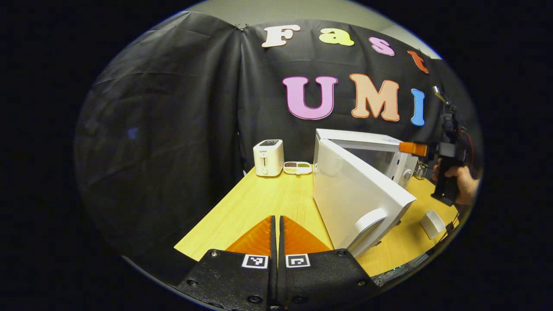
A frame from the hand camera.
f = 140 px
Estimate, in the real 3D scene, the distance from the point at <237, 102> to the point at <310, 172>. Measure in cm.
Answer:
60.4 cm
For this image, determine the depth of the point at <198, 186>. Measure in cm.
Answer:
55.3 cm
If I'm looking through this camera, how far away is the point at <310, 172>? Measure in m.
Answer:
0.650 m
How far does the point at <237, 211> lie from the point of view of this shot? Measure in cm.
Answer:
38.1 cm
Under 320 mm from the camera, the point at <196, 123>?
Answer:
No
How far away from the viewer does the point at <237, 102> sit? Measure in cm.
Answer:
73.4 cm
